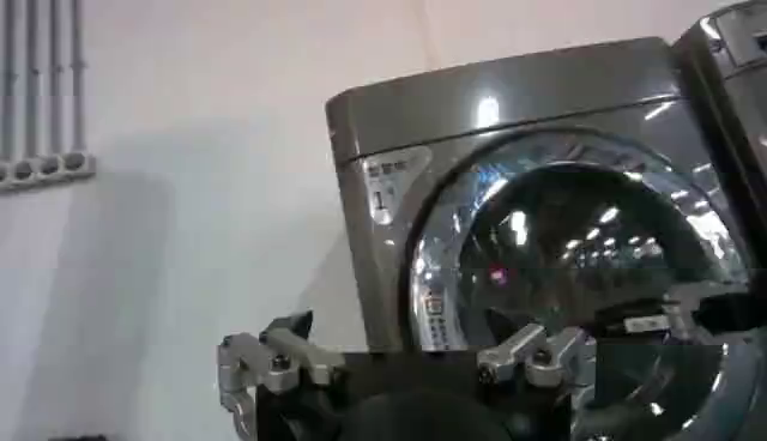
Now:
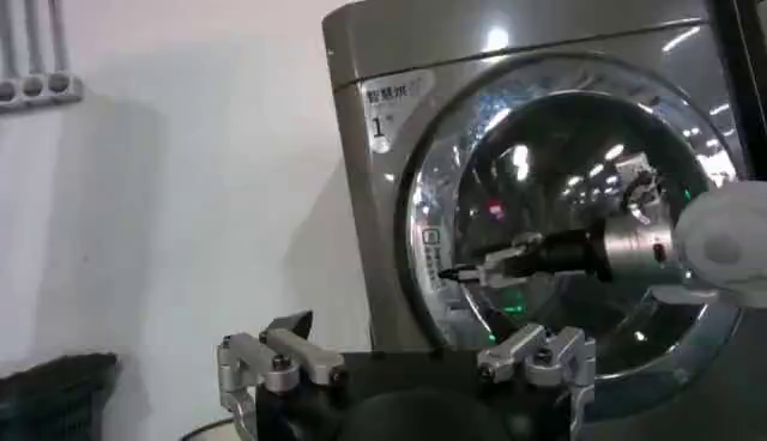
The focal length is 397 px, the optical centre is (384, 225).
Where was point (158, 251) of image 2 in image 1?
[158, 323]
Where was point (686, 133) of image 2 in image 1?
[673, 196]
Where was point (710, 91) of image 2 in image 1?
[689, 157]
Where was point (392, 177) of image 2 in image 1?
[394, 248]
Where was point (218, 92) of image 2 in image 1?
[225, 167]
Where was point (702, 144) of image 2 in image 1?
[691, 206]
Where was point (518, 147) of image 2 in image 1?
[515, 215]
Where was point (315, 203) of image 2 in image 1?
[317, 271]
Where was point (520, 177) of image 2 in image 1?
[520, 244]
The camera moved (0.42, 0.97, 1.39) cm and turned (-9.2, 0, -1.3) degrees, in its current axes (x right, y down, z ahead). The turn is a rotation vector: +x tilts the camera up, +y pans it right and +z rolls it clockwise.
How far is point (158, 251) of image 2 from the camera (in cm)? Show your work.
Match in image 1: (158, 323)
Lens distortion: small
Corrected for the turn = (158, 323) rotated by (9.2, 0, 1.3) degrees = (162, 252)
Disparity in x = 162 - 158 = 4 px, too small to triangulate
Estimated depth: about 142.8 cm
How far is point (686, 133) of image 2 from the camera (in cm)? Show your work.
Match in image 1: (673, 196)
Lens distortion: small
Corrected for the turn = (673, 196) rotated by (9.2, 0, 1.3) degrees = (681, 137)
Disparity in x = 681 - 686 = -5 px, too small to triangulate
Estimated depth: about 64.7 cm
